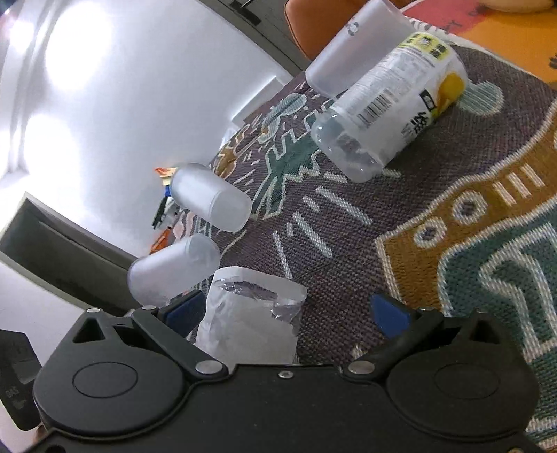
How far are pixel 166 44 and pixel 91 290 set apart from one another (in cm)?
287.2

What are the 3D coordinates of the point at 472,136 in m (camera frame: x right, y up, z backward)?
(0.126, 0.063, -0.134)

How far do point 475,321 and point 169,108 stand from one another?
1964mm

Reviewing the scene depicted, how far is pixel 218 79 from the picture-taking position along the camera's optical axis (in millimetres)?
1462

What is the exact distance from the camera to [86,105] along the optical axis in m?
1.389

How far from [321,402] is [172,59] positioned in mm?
1866

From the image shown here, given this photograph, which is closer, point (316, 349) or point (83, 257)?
point (316, 349)

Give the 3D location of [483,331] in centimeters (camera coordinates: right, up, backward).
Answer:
(6.9, -3.5, -6.6)

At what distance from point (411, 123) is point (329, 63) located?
0.572ft

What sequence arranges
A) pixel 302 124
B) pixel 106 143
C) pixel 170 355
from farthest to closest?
pixel 106 143, pixel 302 124, pixel 170 355

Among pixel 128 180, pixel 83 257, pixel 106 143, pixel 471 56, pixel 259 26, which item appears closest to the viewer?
pixel 471 56

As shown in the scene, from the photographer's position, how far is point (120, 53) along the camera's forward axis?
1.182 m

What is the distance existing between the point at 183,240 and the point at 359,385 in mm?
295

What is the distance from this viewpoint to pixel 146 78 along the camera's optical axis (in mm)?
1366

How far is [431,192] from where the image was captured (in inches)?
5.74

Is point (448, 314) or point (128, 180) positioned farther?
point (128, 180)

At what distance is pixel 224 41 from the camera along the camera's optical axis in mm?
1268

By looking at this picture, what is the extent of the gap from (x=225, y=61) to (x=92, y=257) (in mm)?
2431

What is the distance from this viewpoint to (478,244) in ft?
0.353

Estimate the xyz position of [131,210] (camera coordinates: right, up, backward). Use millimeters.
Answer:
(-1509, 192, -2214)

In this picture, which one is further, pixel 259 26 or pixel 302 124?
pixel 259 26

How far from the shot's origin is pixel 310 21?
53.3 centimetres

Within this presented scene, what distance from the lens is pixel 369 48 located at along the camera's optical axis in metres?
0.223
